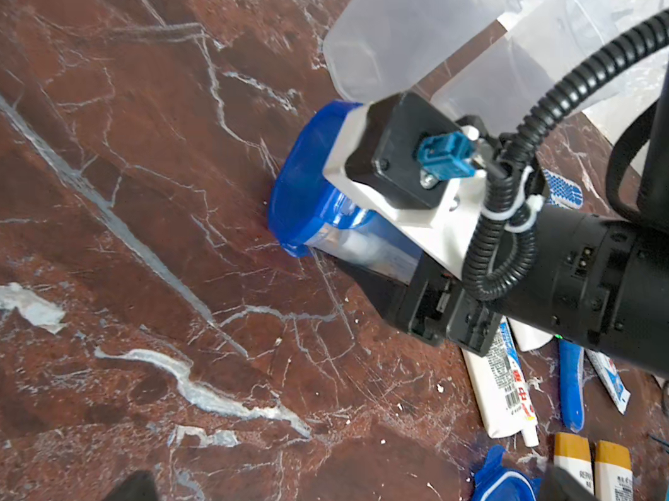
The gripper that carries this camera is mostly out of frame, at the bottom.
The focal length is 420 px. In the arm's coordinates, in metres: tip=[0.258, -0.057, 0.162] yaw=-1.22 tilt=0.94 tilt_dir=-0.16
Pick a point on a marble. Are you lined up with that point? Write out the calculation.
Marble: pixel (34, 73)
Where the gripper would land if it went straight down: (174, 439)
Offset right in the image ≈ -0.090 m
Offset up in the image ≈ 0.169 m
Image right, in the arm's axes = (cos(yaw), sin(yaw)) = (cos(-1.22), sin(-1.22)) = (0.344, -0.939)
Image up, in the arm's axes = (-sin(yaw), cos(yaw)) = (0.939, 0.344)
Move = offset right × image right + offset up × image up = -0.090 × (0.344, -0.939) + 0.169 × (0.939, 0.344) = (0.128, 0.143) m
New position = tip + move = (0.258, -0.057) + (0.128, 0.143) = (0.386, 0.086) m
Distance to move = √(0.128² + 0.143²) = 0.192 m
Lined up (within 0.02 m)? 0.192 ≥ 0.02, so no
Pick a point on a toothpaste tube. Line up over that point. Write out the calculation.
Toothpaste tube: pixel (497, 377)
Where the gripper would land if it went straight down: (174, 439)
Offset right in the image ≈ 0.223 m
Offset up in the image ≈ 0.032 m
Image right, in the arm's axes = (cos(yaw), sin(yaw)) = (cos(-1.22), sin(-1.22)) = (0.344, -0.939)
Image up, in the arm's axes = (-sin(yaw), cos(yaw)) = (0.939, 0.344)
Move = offset right × image right + offset up × image up = 0.223 × (0.344, -0.939) + 0.032 × (0.939, 0.344) = (0.107, -0.198) m
New position = tip + move = (0.258, -0.057) + (0.107, -0.198) = (0.365, -0.255) m
Distance to move = √(0.107² + (-0.198)²) = 0.225 m
Already lined up (within 0.02 m)? 0.225 ≥ 0.02, so no
